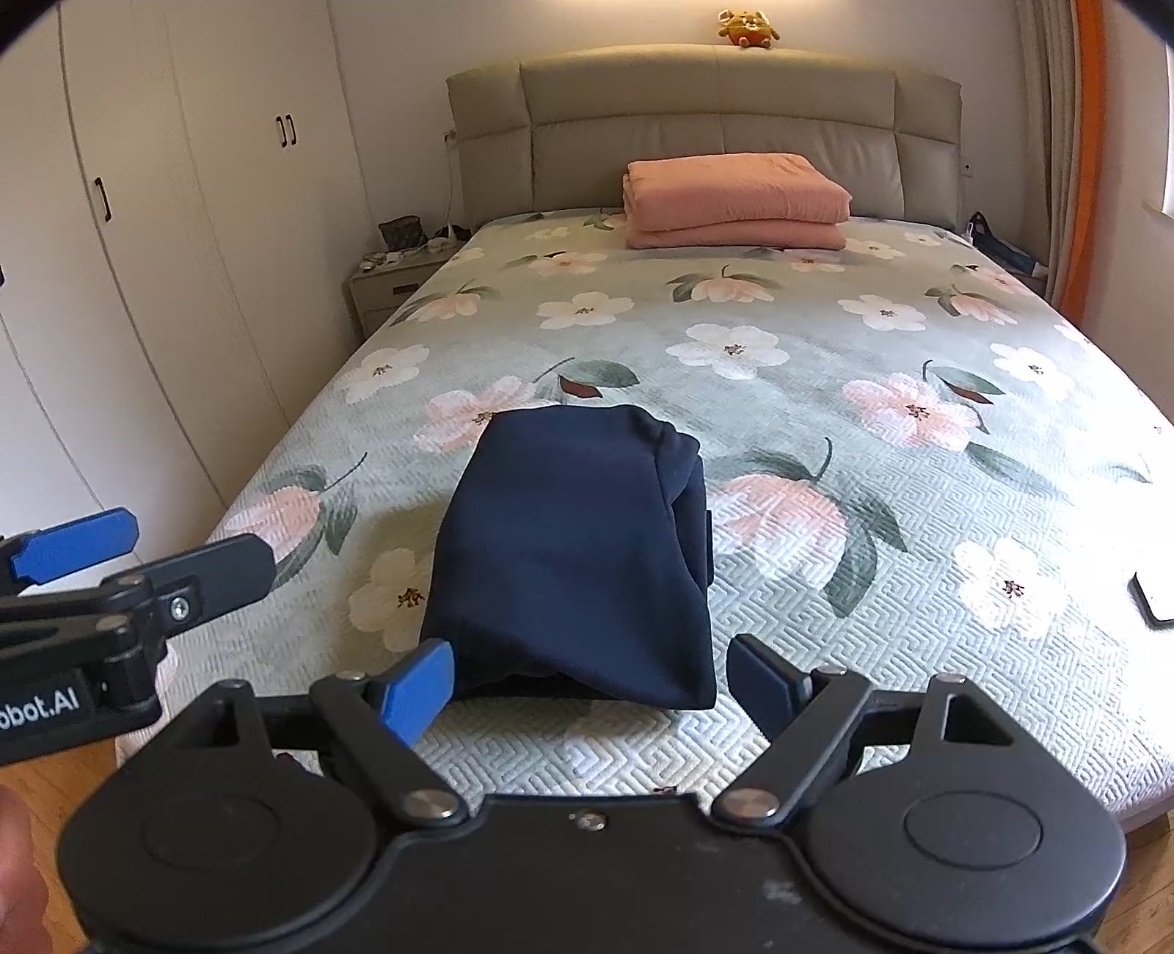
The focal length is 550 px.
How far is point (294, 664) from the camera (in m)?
0.484
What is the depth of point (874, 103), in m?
1.356
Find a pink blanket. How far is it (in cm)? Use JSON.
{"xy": [695, 190], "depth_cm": 126.4}
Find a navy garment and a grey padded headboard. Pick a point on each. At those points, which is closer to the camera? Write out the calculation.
Navy garment: at (572, 564), depth: about 43.9 cm
Grey padded headboard: at (552, 130), depth: about 162.5 cm
Compare the depths: 43.9 < 162.5
Answer: navy garment
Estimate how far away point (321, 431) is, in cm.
81.5
